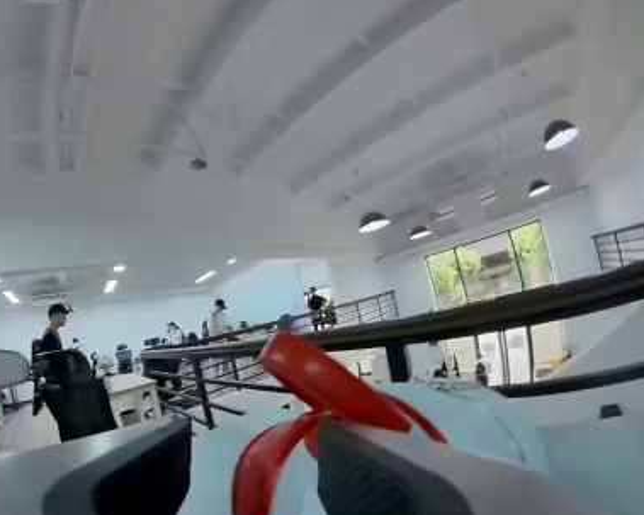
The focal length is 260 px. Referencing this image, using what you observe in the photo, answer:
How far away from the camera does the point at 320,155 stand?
5.191 meters

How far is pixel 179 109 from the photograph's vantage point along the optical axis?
2571 millimetres

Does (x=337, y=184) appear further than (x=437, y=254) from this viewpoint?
No

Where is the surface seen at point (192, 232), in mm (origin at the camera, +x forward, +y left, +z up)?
(3651, 1969, 443)

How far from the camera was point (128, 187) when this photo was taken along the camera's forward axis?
2.959 m

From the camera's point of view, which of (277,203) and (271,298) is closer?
(277,203)

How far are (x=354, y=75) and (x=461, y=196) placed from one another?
467.7cm

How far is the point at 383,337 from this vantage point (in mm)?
818

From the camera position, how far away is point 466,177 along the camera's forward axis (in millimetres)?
6893

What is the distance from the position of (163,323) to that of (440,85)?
25.722ft

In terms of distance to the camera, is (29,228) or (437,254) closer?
(29,228)

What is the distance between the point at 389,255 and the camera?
25.389 feet

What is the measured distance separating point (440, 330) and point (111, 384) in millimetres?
2872

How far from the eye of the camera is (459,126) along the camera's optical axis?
5.140 m

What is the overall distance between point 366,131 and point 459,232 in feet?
12.648

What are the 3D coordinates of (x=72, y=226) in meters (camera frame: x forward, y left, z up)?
(2.217, 2.992, 0.500)

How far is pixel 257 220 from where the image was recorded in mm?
4841

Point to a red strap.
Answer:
(318,378)
